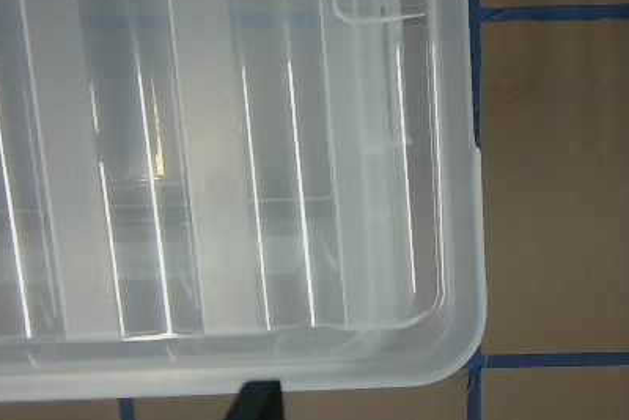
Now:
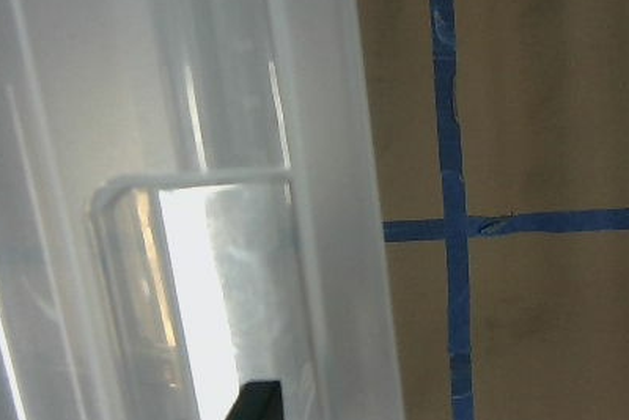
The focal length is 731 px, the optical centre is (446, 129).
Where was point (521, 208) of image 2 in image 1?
[517, 2]
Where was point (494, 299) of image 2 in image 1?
[497, 69]
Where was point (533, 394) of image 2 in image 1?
[523, 143]
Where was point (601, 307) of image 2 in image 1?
[572, 78]
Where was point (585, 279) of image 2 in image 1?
[561, 56]
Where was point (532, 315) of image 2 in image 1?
[523, 82]
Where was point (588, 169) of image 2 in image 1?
out of view
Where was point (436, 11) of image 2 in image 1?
out of view
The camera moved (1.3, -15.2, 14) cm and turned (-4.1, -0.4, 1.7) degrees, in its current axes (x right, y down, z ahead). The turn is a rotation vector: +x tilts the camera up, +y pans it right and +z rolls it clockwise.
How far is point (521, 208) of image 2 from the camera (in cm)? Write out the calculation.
Match in image 1: (517, 2)
Lens distortion: small
Without the rotation = (517, 2) rotated by (4.1, 0.4, -1.7) degrees = (519, -55)
Disparity in y = -55 − 208 = -263 px
Pixels from centre = -55 − 129 = -184 px
Depth = (focal length × move down − pixels from centre × move ahead) ÷ disparity = (731 × (-15.2) − (-184) × 14) ÷ (-263) = (-11111.2 − (-2576)) ÷ (-263) = -8535.2 ÷ (-263) = 32.5 cm
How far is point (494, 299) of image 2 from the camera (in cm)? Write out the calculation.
Match in image 1: (497, 69)
Lens distortion: small
Without the rotation = (497, 69) rotated by (4.1, 0.4, -1.7) degrees = (500, 14)
Disparity in y = 14 − 299 = -285 px
Pixels from centre = 14 − 129 = -115 px
Depth = (focal length × move down − pixels from centre × move ahead) ÷ disparity = (731 × (-15.2) − (-115) × 14) ÷ (-285) = (-11111.2 − (-1610)) ÷ (-285) = -9501.2 ÷ (-285) = 33.3 cm
